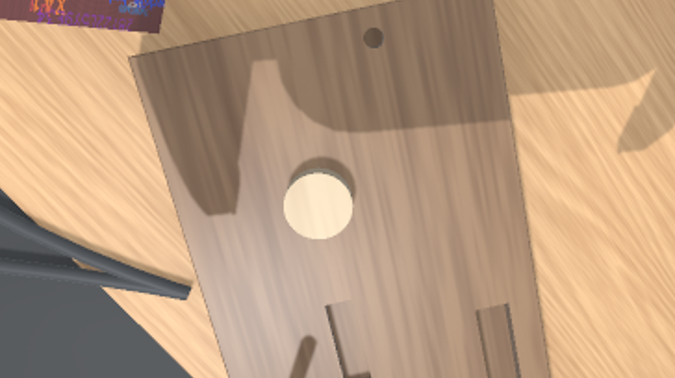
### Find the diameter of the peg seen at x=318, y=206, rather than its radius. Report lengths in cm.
2.0

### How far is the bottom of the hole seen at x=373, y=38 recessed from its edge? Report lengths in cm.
0.7

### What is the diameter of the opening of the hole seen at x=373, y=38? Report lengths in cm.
0.6

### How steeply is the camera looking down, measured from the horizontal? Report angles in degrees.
75

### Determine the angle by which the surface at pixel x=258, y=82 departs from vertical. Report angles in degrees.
90

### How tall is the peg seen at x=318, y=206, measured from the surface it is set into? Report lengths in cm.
0.7

